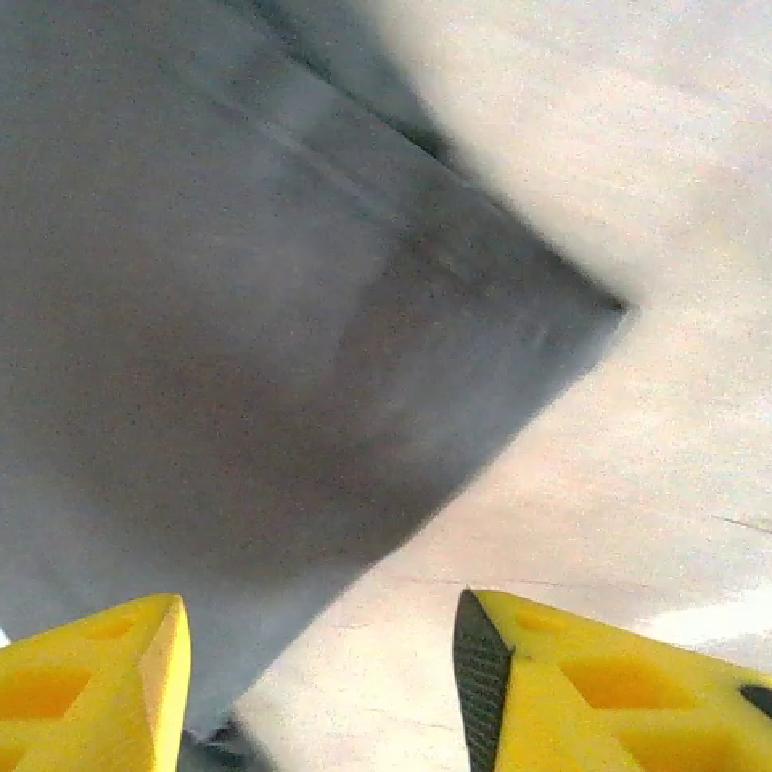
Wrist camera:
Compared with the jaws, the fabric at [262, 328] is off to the left.
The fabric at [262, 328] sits twenty-six centimetres from the camera.
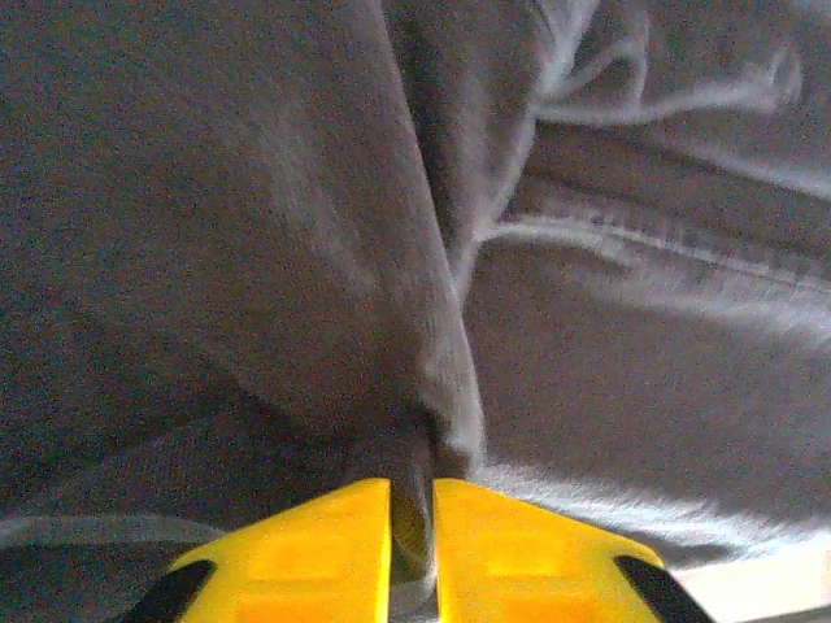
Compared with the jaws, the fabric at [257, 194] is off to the left.
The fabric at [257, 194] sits nine centimetres from the camera.
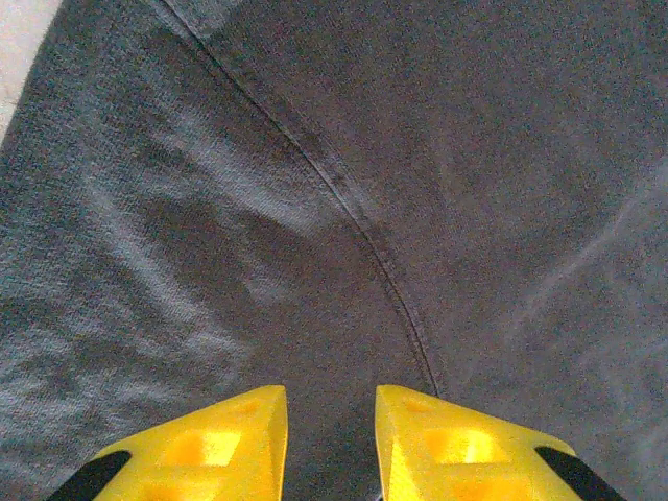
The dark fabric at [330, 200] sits thirteen centimetres from the camera.
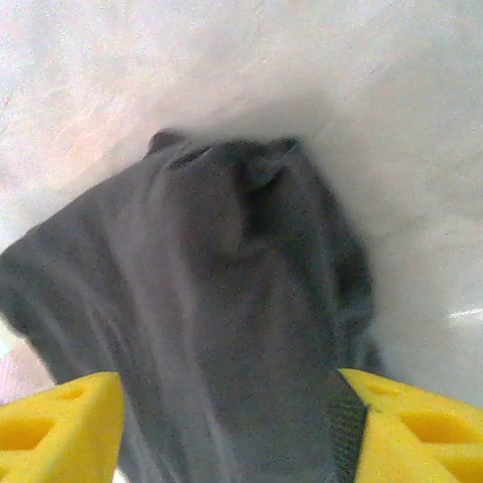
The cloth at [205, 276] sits fourteen centimetres from the camera.
